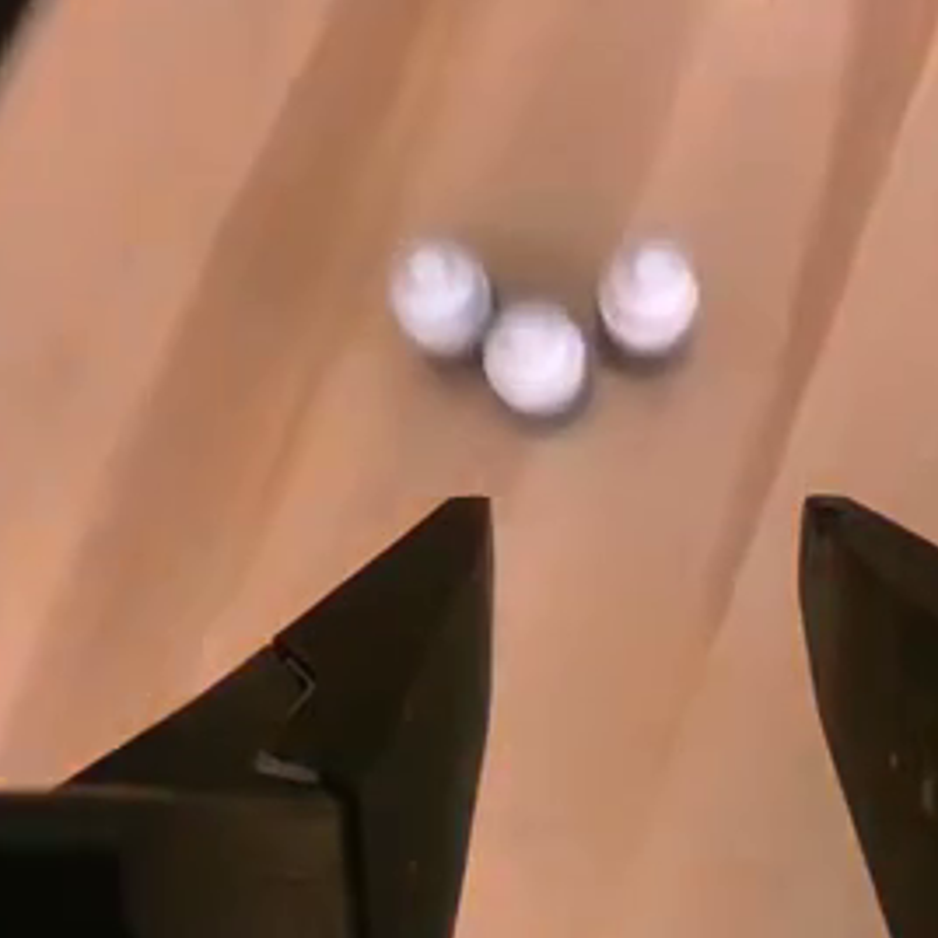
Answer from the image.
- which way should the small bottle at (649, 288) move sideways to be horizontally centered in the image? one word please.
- Left
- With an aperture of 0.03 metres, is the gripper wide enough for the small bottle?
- Yes
